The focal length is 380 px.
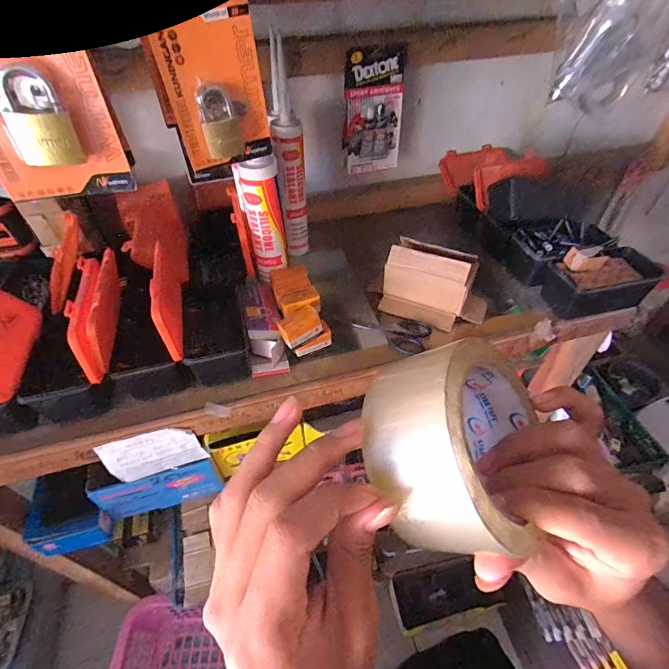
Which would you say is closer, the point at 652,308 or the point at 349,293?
the point at 349,293

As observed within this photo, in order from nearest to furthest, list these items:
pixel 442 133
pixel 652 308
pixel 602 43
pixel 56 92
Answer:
pixel 56 92
pixel 602 43
pixel 442 133
pixel 652 308

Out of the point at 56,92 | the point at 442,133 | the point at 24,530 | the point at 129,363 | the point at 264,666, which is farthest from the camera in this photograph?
the point at 442,133

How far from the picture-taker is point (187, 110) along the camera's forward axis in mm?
241

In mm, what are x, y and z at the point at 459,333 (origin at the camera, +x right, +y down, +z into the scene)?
(180, -1, 545)

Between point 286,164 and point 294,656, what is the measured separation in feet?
1.881

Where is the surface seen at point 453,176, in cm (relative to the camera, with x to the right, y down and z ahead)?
(24.0, -31.9, 76.6)

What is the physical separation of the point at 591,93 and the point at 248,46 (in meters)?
0.359

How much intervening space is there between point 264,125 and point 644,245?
142.5 centimetres

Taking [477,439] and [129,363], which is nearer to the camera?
[477,439]

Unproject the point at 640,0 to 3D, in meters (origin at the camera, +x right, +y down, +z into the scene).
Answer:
(0.267, -0.291, 0.331)

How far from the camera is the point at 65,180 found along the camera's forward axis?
225 mm

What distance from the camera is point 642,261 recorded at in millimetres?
576

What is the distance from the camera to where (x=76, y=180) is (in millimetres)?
227

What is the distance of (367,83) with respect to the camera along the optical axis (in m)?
0.597

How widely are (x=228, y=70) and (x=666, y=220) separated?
134.4 centimetres

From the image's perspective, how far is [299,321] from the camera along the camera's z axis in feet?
1.576

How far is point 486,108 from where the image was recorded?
2.365 feet

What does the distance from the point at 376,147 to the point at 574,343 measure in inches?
19.62

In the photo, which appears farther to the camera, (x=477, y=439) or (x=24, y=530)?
(x=24, y=530)

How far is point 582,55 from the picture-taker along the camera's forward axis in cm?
35.8

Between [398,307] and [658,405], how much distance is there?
863 mm

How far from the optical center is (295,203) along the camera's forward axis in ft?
2.042
